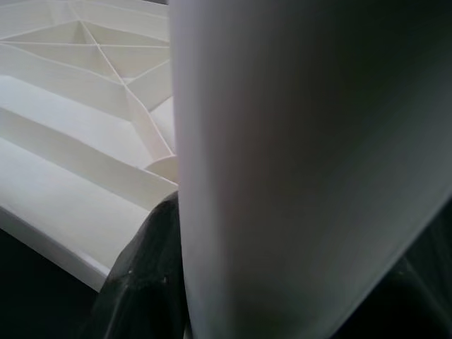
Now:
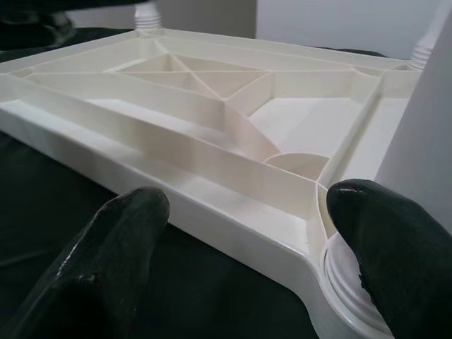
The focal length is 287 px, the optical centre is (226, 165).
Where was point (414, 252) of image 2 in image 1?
on the gripper
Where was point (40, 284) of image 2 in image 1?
on the gripper
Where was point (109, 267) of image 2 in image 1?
on the gripper
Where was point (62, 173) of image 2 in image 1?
out of view
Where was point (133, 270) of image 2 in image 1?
on the gripper
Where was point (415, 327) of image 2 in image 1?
on the gripper
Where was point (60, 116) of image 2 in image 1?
out of view
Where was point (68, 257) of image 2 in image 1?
on the gripper
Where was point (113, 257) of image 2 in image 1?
on the gripper
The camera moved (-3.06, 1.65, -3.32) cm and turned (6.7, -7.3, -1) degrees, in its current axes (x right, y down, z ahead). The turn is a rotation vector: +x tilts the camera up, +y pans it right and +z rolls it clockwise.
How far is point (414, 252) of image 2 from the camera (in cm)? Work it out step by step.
Match in image 1: it moves with the camera, so can't triangulate
Depth ~ 6.3 cm
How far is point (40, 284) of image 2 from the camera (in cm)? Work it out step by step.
Match in image 1: it moves with the camera, so can't triangulate
Depth ~ 5.8 cm
